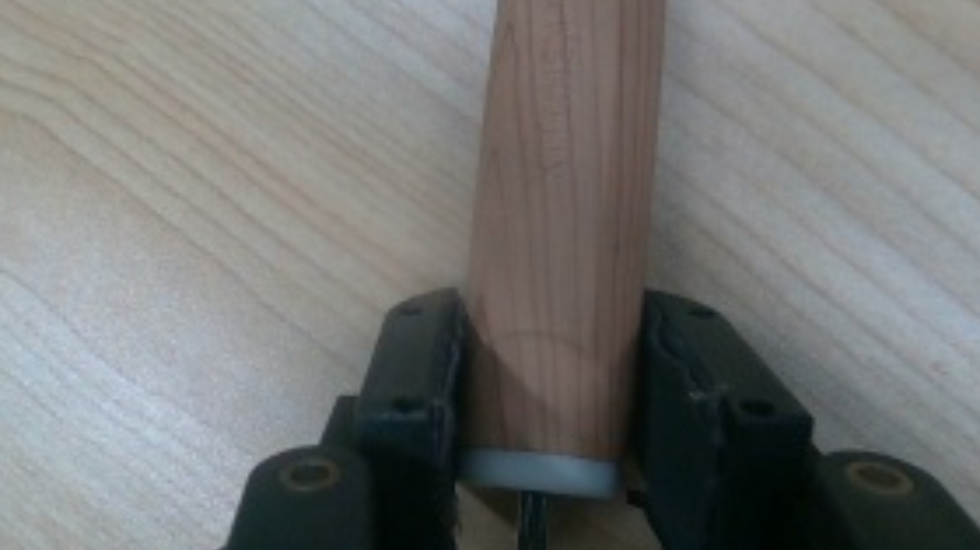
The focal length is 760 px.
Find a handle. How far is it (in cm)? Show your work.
Position in the image: (579, 33)
Edges: (479, 185), (650, 201)
Size in the image = √((650 − 479)² + (201 − 185)²) = 172 px
True size ≈ 2.1 cm
Distance from the camera = focal length × true size / size in the image = 760 × 2.1 / 172 = 9.3 cm
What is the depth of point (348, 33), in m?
0.12
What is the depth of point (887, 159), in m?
0.12
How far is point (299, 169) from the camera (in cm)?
11.9
